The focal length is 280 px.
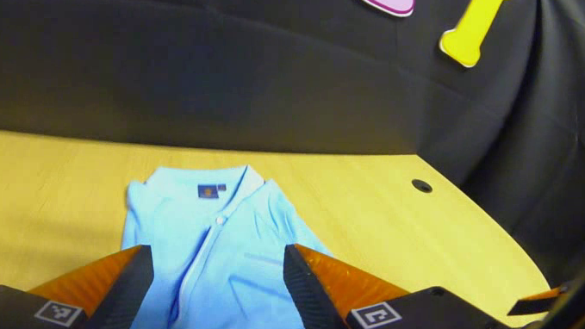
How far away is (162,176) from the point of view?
1.059 ft

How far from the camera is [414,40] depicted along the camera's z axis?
1.328ft

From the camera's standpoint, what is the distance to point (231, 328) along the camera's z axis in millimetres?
197

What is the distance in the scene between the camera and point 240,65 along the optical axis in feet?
1.060

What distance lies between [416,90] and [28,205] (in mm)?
653

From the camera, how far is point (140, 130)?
35.1 centimetres

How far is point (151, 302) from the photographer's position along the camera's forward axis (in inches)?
7.41

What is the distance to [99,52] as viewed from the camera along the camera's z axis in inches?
9.14

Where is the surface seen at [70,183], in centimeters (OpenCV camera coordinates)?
(-26.3, 3.7, 25.9)

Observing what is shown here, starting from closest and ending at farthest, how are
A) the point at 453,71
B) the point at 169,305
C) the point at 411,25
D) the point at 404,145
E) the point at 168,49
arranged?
the point at 169,305 → the point at 168,49 → the point at 411,25 → the point at 453,71 → the point at 404,145

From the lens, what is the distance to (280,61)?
1.116 ft

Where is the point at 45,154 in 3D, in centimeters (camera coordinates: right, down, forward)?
(-33.3, -0.2, 27.1)

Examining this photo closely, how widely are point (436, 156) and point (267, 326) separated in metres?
0.693

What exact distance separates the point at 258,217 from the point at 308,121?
20.6cm

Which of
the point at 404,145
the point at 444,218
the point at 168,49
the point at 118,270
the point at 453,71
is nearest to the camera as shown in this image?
the point at 118,270

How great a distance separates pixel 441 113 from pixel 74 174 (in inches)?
28.81

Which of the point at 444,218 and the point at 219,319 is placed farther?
the point at 444,218

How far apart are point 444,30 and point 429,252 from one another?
1.446 feet

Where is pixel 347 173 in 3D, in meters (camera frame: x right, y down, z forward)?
(0.101, 0.020, 0.501)

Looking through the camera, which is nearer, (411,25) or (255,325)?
(255,325)

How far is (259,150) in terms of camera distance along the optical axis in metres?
0.466

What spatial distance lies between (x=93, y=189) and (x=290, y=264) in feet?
0.878

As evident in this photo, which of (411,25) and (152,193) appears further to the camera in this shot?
(411,25)
